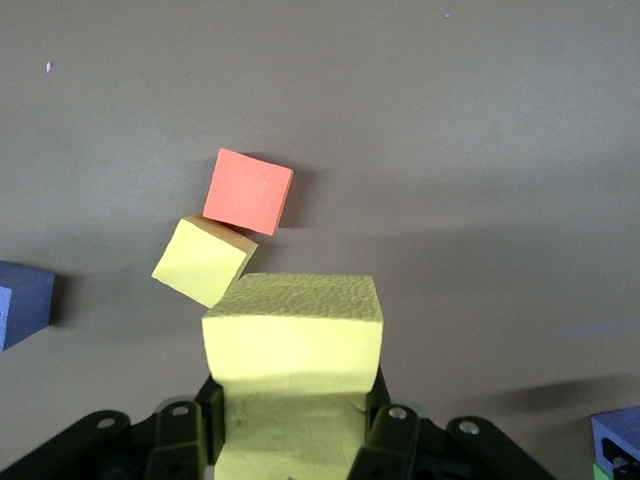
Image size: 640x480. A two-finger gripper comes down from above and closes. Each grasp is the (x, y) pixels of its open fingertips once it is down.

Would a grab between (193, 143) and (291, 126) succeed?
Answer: No

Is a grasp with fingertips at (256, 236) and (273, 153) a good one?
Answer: Yes

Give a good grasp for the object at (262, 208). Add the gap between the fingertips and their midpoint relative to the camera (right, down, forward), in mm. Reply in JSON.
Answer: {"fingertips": [[208, 178], [296, 205]], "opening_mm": 84, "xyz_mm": [-65, -48, 356]}

